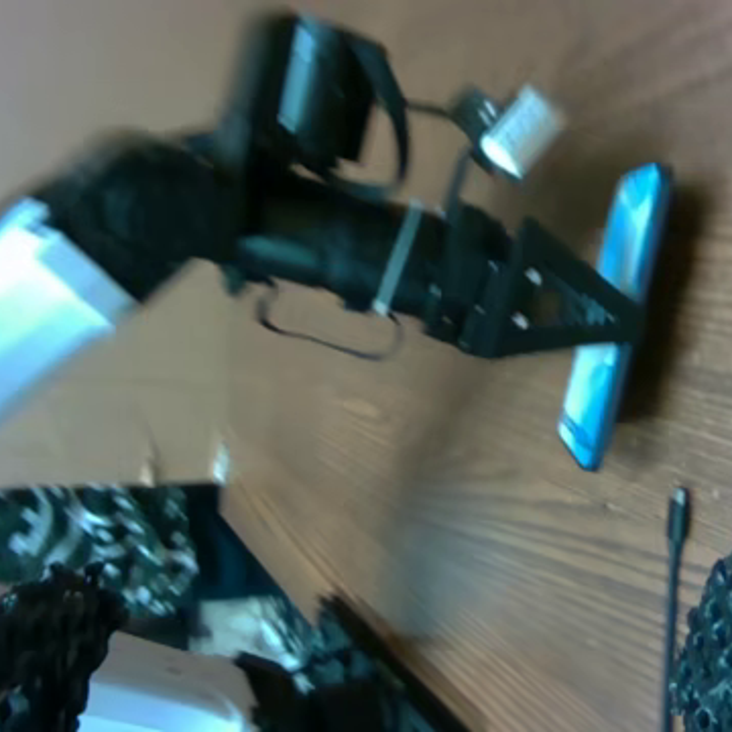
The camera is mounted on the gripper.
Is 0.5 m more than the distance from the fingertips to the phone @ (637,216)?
Yes

